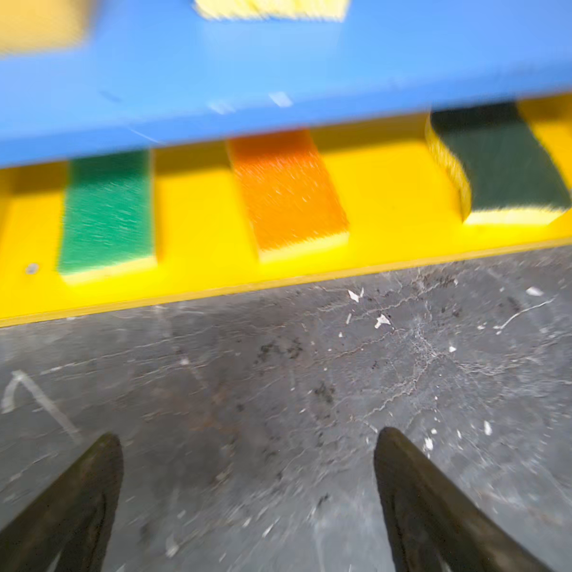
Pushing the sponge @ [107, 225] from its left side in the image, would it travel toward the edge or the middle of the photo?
the middle
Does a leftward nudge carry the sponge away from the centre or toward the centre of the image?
away from the centre
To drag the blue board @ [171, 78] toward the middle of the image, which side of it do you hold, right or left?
right
